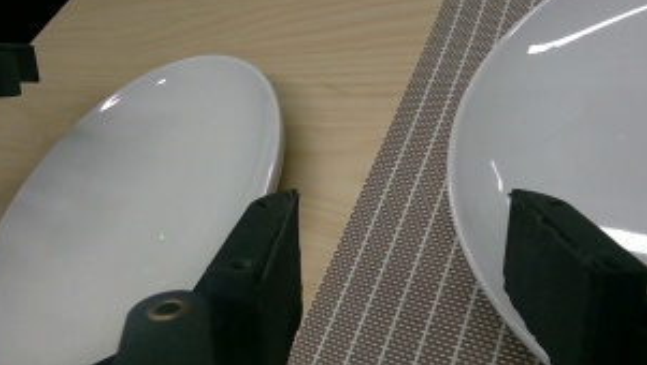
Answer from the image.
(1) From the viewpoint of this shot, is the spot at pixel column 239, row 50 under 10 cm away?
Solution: no
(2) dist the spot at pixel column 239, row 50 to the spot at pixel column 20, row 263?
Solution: 19.0 cm
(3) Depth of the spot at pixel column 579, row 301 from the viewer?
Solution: 6.8 cm
